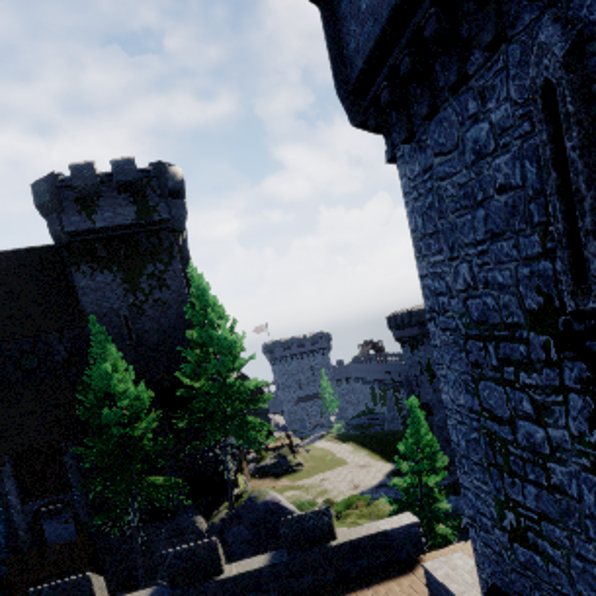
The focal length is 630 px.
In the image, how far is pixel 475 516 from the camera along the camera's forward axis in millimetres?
9749

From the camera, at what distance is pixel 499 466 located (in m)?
8.52

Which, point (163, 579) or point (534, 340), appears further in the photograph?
point (163, 579)

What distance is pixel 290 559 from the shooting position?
15.7m

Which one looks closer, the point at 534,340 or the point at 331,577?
the point at 534,340

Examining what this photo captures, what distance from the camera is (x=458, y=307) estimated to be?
9.10m

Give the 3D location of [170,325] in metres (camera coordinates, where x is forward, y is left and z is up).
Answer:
(39.96, 7.34, -2.00)

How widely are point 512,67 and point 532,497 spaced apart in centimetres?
518

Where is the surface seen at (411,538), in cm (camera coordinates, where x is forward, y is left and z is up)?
(1617, -312, -664)

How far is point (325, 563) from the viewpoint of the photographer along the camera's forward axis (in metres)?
15.8

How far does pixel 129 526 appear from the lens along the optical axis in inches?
1396

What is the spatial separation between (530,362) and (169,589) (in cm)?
1232

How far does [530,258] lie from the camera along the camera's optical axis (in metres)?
6.86

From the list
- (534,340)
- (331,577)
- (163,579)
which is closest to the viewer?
(534,340)

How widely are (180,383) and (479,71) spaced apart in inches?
1355

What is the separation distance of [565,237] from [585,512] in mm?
3130

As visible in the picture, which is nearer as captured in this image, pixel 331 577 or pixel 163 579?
pixel 331 577

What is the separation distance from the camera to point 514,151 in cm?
688

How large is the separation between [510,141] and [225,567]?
13.5m

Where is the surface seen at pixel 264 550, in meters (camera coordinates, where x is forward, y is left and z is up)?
(34.07, 1.76, -14.20)

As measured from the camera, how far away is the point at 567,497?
22.1ft

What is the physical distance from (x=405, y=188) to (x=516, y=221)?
362 cm

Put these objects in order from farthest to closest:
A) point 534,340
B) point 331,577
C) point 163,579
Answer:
point 163,579, point 331,577, point 534,340
